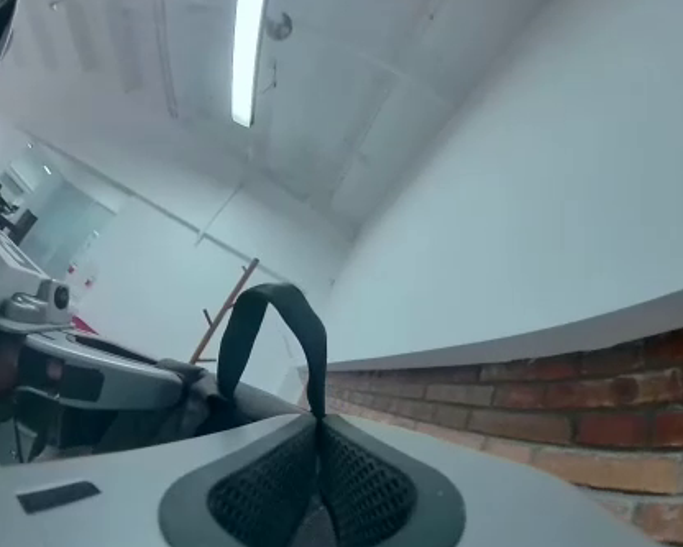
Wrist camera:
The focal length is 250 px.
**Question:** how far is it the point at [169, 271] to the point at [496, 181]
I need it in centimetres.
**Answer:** ~269.6 cm

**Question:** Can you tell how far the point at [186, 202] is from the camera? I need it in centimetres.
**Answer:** The camera is 247.8 cm from the point at [186, 202].

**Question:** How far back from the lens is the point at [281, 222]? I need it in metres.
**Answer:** About 2.817 m.

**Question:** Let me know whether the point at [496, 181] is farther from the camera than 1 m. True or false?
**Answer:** false

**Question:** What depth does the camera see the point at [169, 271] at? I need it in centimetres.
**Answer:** It's 220.7 cm away.

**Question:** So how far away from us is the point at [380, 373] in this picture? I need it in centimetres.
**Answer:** I'd say 99.5 cm.

